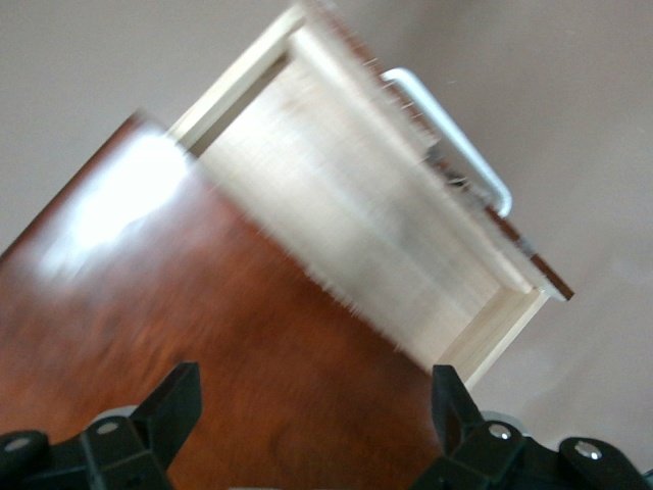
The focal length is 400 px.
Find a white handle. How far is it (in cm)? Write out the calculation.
Pixel: (420, 99)
Edges: (393, 69), (510, 207)
Size in pixels = sqrt((510 - 393)^2 + (207 - 69)^2) = 181 px
Actual size ≈ 16.0 cm
Depth = focal length * actual size / size in pixels = 400 * 16.0 / 181 = 35.4 cm
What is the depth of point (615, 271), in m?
0.57
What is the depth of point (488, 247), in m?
0.38
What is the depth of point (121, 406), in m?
0.26
